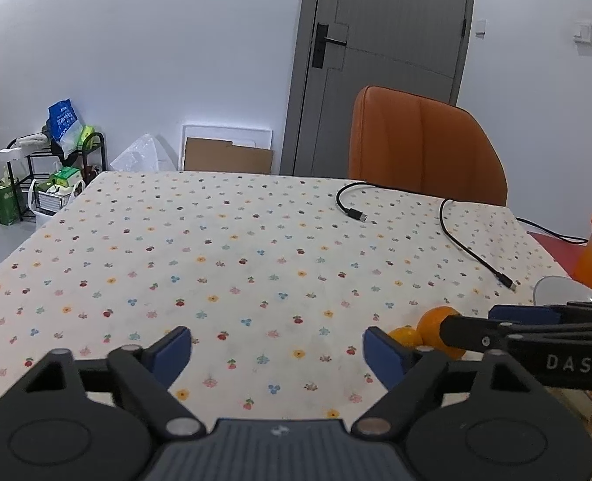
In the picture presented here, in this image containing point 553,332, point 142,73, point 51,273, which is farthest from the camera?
point 142,73

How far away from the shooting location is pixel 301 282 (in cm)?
27.3

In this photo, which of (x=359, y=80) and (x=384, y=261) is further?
(x=359, y=80)

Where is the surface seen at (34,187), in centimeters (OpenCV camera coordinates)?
(-129.9, -28.4, 122.9)

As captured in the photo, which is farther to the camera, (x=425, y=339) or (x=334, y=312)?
(x=334, y=312)

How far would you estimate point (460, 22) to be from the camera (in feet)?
4.184

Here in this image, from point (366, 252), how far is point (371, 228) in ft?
0.191

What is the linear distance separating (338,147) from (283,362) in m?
1.561

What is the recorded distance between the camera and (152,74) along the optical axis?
1.379 meters

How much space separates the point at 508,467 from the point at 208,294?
0.231 metres

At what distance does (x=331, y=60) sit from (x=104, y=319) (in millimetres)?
1558

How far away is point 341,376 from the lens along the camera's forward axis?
196 millimetres

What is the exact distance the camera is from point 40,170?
1513mm

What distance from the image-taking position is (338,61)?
1410 mm

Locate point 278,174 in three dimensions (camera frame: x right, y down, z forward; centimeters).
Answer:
(-9.0, -34.9, 169.1)

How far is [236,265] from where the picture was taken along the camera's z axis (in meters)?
0.279

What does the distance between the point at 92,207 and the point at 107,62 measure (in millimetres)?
1516

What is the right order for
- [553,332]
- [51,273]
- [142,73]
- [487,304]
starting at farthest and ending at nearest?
[142,73]
[487,304]
[51,273]
[553,332]

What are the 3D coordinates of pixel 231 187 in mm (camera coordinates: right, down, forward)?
(-85, -70, 422)

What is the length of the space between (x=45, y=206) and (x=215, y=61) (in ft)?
3.622

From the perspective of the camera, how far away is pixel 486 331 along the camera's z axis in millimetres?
149

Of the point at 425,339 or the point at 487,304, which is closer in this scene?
the point at 425,339

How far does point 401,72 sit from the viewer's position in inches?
56.66
